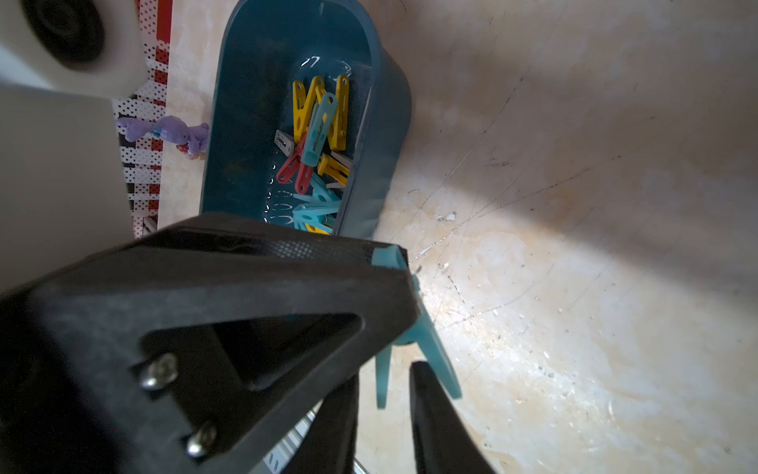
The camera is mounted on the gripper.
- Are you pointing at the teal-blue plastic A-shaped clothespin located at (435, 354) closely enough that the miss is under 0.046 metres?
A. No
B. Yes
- B. Yes
